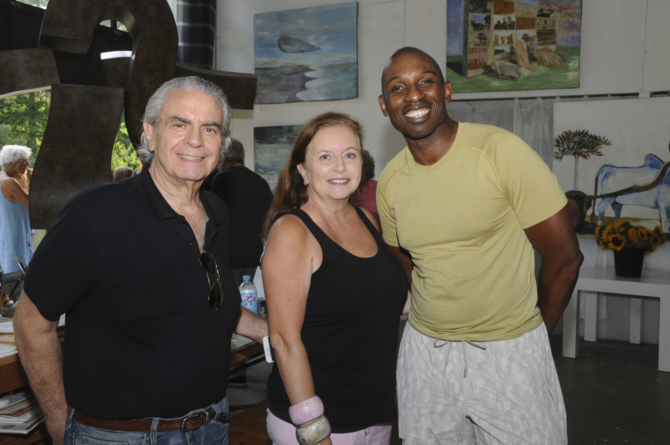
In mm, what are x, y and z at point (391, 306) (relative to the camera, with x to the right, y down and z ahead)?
(182, 268, 1637)

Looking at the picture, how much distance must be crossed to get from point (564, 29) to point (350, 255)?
518 centimetres

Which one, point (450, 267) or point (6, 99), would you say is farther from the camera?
point (6, 99)

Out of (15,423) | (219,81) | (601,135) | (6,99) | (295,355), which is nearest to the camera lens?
(295,355)

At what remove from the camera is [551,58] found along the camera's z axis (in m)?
5.65

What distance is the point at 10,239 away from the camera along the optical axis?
5.38 metres

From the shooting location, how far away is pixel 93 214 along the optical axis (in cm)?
127

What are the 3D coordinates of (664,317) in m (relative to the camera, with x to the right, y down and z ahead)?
(2.92, 0.84, 4.54)

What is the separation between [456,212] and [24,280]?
121 centimetres

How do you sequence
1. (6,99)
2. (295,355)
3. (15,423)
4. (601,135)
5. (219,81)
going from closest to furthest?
(295,355)
(15,423)
(219,81)
(601,135)
(6,99)

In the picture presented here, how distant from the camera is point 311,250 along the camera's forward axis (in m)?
1.52

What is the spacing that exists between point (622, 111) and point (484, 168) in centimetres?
482

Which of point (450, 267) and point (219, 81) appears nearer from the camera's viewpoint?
point (450, 267)

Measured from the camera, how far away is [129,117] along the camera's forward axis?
10.5ft

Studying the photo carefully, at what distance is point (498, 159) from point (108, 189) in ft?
3.62

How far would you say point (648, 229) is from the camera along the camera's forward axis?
5.39 m

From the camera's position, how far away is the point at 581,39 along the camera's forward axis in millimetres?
5590

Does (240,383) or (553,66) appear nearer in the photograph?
(240,383)

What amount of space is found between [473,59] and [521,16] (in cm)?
67

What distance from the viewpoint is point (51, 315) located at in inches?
50.3

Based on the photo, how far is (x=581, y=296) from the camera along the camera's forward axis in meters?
5.69

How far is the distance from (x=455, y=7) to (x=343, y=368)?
5506 millimetres

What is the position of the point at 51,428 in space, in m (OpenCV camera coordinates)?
(-0.76, 0.55, 1.37)
